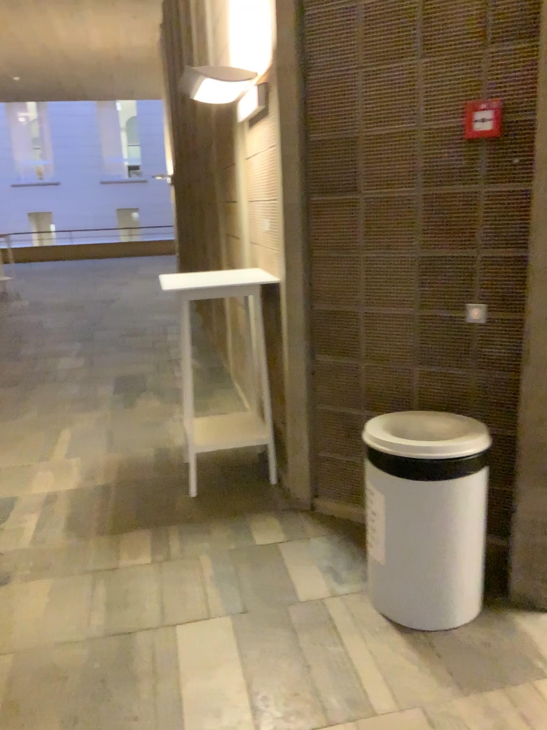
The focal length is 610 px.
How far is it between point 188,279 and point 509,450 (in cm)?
177

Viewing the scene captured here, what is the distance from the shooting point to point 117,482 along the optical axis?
3578 mm

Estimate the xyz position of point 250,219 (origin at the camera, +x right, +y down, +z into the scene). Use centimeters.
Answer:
(-13, -80, 355)

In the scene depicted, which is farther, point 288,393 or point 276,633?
point 288,393

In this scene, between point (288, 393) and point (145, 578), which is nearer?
point (145, 578)

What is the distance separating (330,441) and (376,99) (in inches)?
62.4

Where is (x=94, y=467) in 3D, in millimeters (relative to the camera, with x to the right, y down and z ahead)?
(-1106, 686, 3781)

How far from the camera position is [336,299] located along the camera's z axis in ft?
9.32

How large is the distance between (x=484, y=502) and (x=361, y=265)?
1.13 metres

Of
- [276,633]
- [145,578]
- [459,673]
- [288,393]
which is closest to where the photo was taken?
[459,673]

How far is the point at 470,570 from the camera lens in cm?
228

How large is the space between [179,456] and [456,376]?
1.95m

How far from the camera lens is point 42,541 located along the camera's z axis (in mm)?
2971

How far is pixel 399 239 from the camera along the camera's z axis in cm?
263

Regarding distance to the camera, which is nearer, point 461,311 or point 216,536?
point 461,311

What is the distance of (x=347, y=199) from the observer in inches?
106

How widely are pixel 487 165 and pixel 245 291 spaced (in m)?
1.32

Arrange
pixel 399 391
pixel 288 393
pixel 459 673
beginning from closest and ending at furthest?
pixel 459 673, pixel 399 391, pixel 288 393

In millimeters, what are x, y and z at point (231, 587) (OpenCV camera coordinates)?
(-174, 965, 2555)

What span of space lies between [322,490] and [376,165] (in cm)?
161

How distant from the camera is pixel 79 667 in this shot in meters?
2.15

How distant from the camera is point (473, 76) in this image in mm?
2332

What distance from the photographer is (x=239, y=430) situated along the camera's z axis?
374 centimetres
